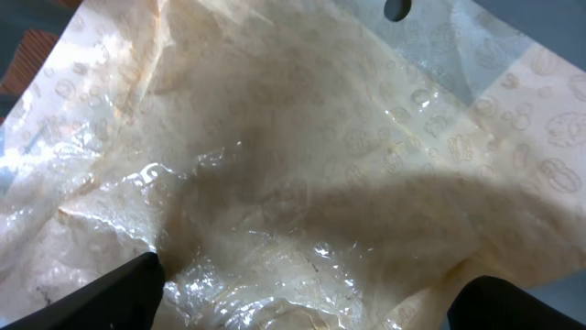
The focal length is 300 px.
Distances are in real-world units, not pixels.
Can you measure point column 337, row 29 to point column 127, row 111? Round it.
8 cm.
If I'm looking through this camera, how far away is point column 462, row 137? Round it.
9 cm.
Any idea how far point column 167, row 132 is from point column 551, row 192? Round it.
12 cm.
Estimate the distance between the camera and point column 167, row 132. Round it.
10 cm.
